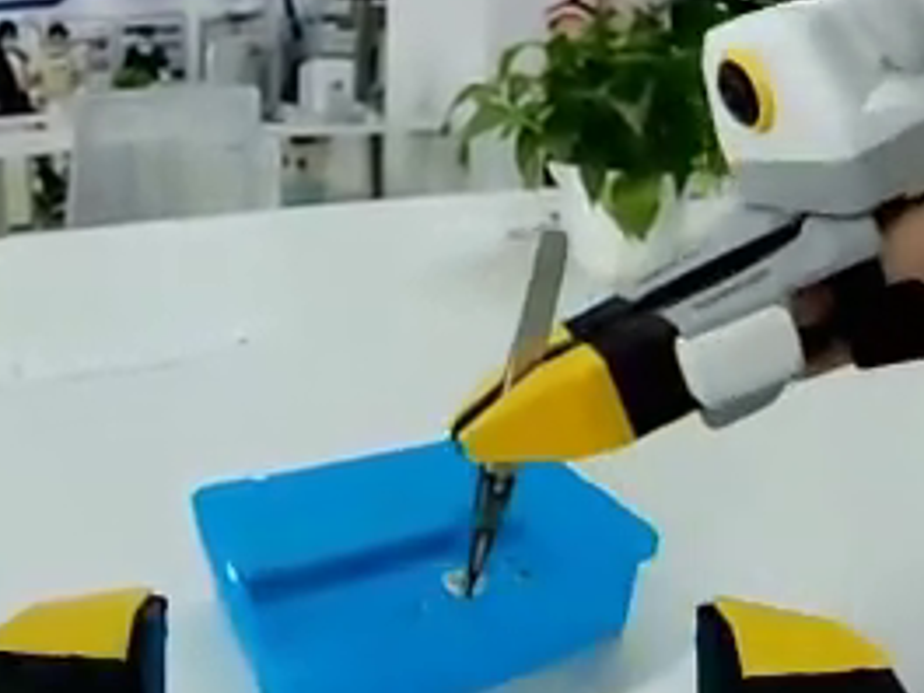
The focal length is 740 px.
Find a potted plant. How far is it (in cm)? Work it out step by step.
Position in the image: (596, 106)
Endpoints: (553, 39), (706, 183)
Size in the image = √((706 − 553)² + (183 − 39)²) = 210 px
Physical size ≈ 22.9 cm
Depth = focal length × physical size ÷ size in the image = 740 × 22.9 ÷ 210 = 80.7 cm
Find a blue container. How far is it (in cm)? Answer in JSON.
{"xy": [334, 558], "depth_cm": 33.4}
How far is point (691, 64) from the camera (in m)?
0.724
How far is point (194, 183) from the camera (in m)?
1.736
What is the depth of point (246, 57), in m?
3.593
